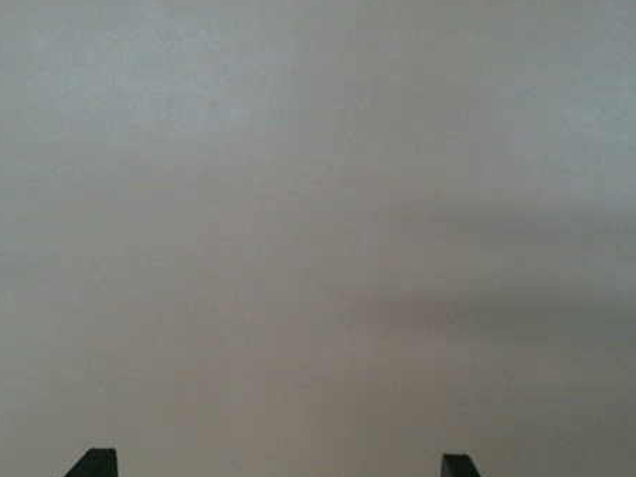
Please give distance of the point at (408, 430) from the point at (176, 198).
[a] 37.6 centimetres
[b] 14.5 centimetres
[c] 23.3 centimetres
[d] 60.6 centimetres
Answer: [a] 37.6 centimetres
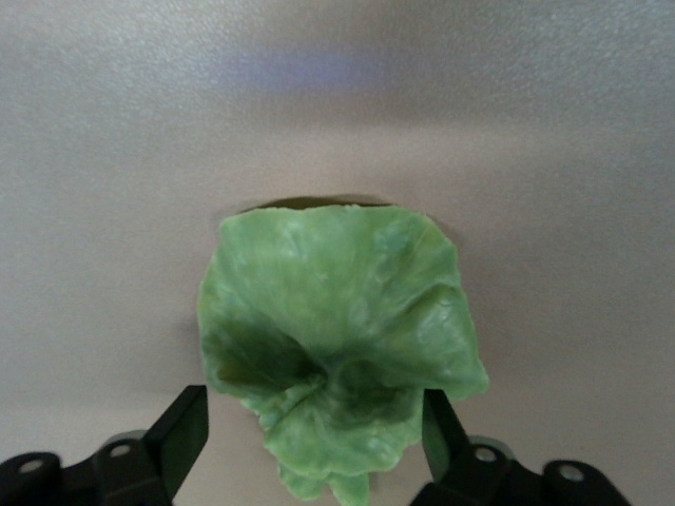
Please give distance of the point at (266, 236) from the leaf at (338, 354).
[a] 9.2 centimetres
[b] 4.7 centimetres
[c] 2.4 centimetres
Answer: [b] 4.7 centimetres
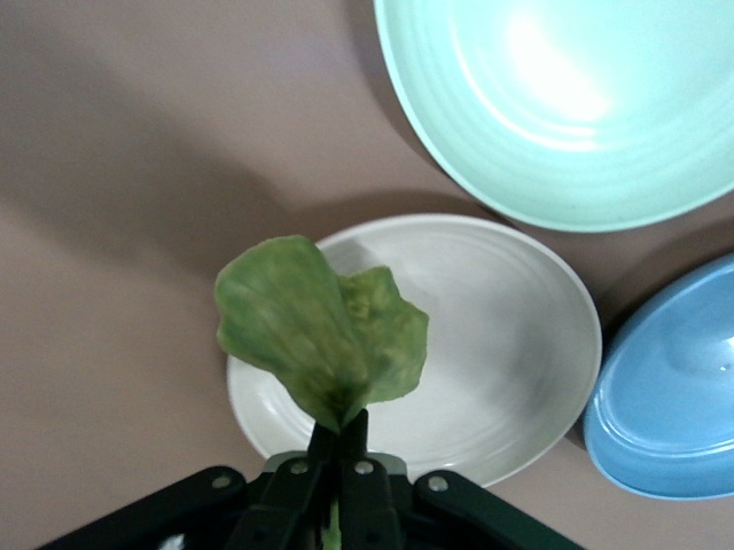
Please give distance of the point at (366, 56) from the lettuce at (322, 332).
[a] 21.2 centimetres
[b] 11.6 centimetres
[c] 6.3 centimetres
[d] 38.9 centimetres
Answer: [b] 11.6 centimetres
